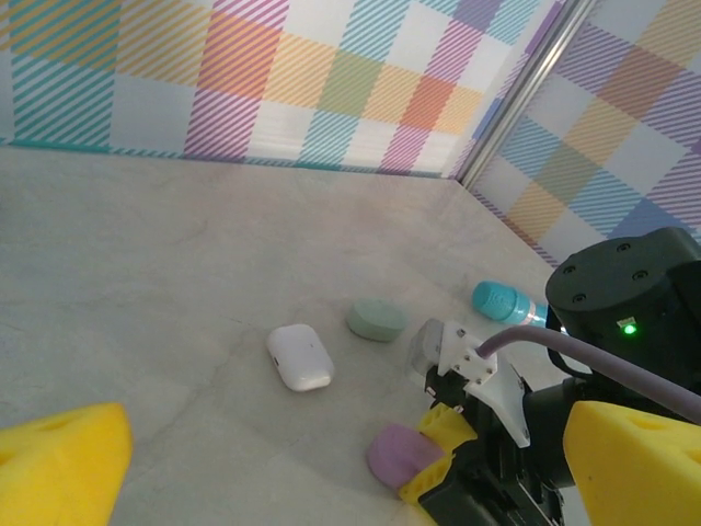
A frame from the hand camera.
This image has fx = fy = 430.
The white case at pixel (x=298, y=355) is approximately 4.2 centimetres in width.
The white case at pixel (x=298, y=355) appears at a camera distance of 34.1 centimetres.
